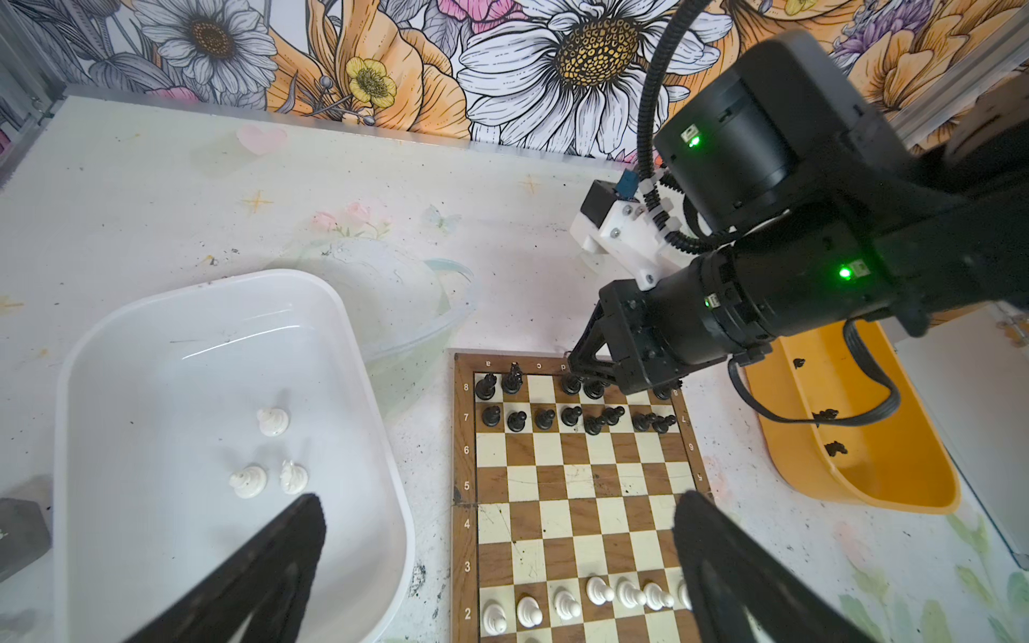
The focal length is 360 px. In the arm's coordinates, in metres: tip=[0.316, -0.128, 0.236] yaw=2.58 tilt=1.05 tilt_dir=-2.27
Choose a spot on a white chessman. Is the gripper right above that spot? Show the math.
White chessman: at (598, 592)
Where the gripper would land: (430, 546)
Offset right in the image ≈ 0.122 m
Offset up in the image ≈ -0.028 m
Image right, in the arm's axes = (cos(yaw), sin(yaw)) = (cos(2.58), sin(2.58)) = (-0.846, 0.533)
Image up, in the arm's axes = (-sin(yaw), cos(yaw)) = (-0.533, -0.846)
Move = offset right × image right + offset up × image up = 0.122 × (-0.846, 0.533) + (-0.028) × (-0.533, -0.846) = (-0.088, 0.089) m
Target = tip + move = (0.316, -0.128) + (-0.088, 0.089) = (0.228, -0.039) m
Length of the move = √((-0.088)² + 0.089²) = 0.125 m
Lined up (within 0.02 m)? 0.125 ≥ 0.02, so no
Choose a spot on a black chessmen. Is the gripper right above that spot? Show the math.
Black chessmen: at (512, 380)
Where the gripper would land: (430, 546)
Offset right in the image ≈ 0.059 m
Offset up in the image ≈ 0.117 m
Image right, in the arm's axes = (cos(yaw), sin(yaw)) = (cos(2.58), sin(2.58)) = (-0.846, 0.533)
Image up, in the arm's axes = (-sin(yaw), cos(yaw)) = (-0.533, -0.846)
Move = offset right × image right + offset up × image up = 0.059 × (-0.846, 0.533) + 0.117 × (-0.533, -0.846) = (-0.112, -0.068) m
Target = tip + move = (0.316, -0.128) + (-0.112, -0.068) = (0.204, -0.196) m
Length of the move = √((-0.112)² + (-0.068)²) = 0.131 m
Lined up (within 0.02 m)? 0.131 ≥ 0.02, so no
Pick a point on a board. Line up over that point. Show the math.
Board: at (566, 499)
Where the gripper would land: (430, 546)
Offset right in the image ≈ 0.108 m
Offset up in the image ≈ 0.030 m
Image right, in the arm's axes = (cos(yaw), sin(yaw)) = (cos(2.58), sin(2.58)) = (-0.846, 0.533)
Image up, in the arm's axes = (-sin(yaw), cos(yaw)) = (-0.533, -0.846)
Move = offset right × image right + offset up × image up = 0.108 × (-0.846, 0.533) + 0.030 × (-0.533, -0.846) = (-0.107, 0.032) m
Target = tip + move = (0.316, -0.128) + (-0.107, 0.032) = (0.209, -0.096) m
Length of the move = √((-0.107)² + 0.032²) = 0.112 m
Lined up before the move (within 0.02 m)? 0.112 ≥ 0.02, so no
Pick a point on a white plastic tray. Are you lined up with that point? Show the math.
White plastic tray: at (201, 353)
Where the gripper would land: (430, 546)
Offset right in the image ≈ -0.197 m
Offset up in the image ≈ 0.125 m
Image right, in the arm's axes = (cos(yaw), sin(yaw)) = (cos(2.58), sin(2.58)) = (-0.846, 0.533)
Image up, in the arm's axes = (-sin(yaw), cos(yaw)) = (-0.533, -0.846)
Move = offset right × image right + offset up × image up = -0.197 × (-0.846, 0.533) + 0.125 × (-0.533, -0.846) = (0.100, -0.211) m
Target = tip + move = (0.316, -0.128) + (0.100, -0.211) = (0.416, -0.339) m
Length of the move = √(0.100² + (-0.211)²) = 0.233 m
Lined up (within 0.02 m)? 0.233 ≥ 0.02, so no
